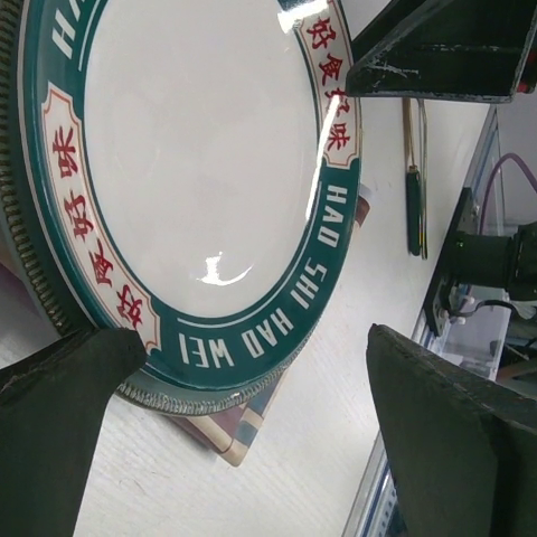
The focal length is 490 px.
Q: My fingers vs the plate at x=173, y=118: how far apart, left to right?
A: Just about 24 mm left.
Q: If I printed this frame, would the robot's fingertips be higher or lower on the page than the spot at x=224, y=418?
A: In the frame, the robot's fingertips appear higher than the spot at x=224, y=418.
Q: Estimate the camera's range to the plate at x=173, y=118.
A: 183 mm from the camera.
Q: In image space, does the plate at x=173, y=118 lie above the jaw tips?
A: Yes.
